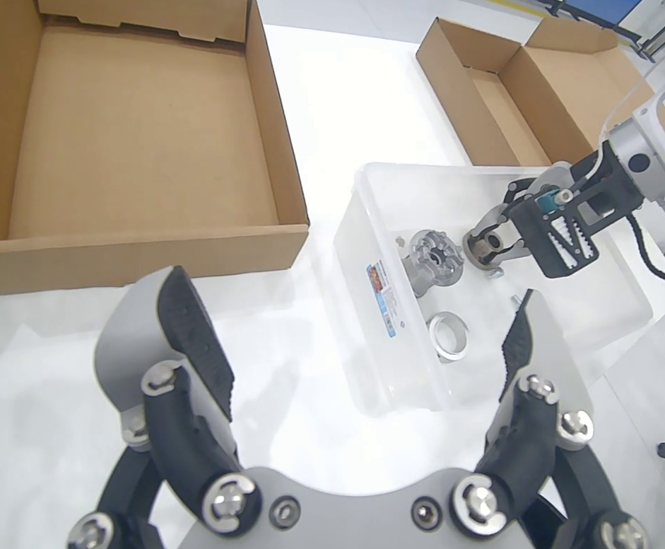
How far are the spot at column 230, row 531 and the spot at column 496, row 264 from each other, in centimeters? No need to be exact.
41 centimeters

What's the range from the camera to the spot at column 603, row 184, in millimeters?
273 millimeters

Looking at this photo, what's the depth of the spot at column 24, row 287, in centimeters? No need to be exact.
23 centimeters

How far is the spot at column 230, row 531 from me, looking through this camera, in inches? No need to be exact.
2 inches

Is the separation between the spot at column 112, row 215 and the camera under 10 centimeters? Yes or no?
No

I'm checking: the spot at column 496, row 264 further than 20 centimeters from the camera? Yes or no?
Yes

